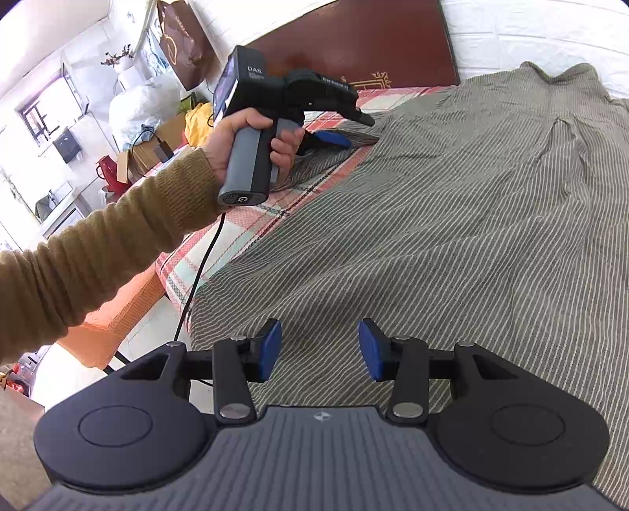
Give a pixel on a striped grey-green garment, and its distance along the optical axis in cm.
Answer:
[452,221], 22.9 cm

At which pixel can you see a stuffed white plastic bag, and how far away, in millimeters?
[141, 106], 1140 millimeters

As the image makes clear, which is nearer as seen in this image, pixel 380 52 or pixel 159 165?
pixel 380 52

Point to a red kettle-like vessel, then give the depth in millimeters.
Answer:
(108, 173), 1655 millimeters

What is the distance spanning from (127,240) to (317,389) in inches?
8.59

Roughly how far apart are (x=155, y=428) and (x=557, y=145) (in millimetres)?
383

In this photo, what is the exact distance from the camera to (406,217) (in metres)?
0.25

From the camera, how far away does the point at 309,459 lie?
0.04m

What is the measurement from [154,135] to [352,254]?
4.423 ft

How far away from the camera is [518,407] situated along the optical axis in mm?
48

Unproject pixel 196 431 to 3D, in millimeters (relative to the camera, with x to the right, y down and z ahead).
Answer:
(-24, 35, 46)

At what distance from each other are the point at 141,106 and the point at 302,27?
1001 millimetres

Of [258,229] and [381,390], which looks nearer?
[381,390]

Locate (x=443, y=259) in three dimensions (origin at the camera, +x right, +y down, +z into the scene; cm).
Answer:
(8.1, 0.5, 18.2)

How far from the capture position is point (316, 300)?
20.3 centimetres

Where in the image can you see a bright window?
[37, 114]

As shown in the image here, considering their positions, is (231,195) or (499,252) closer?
(499,252)

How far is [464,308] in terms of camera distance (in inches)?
6.68

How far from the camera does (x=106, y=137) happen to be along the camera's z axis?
5.853 feet

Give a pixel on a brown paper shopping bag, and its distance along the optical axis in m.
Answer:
[184,43], 0.854 m

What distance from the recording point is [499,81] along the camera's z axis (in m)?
0.36

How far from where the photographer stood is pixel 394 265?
0.20 meters
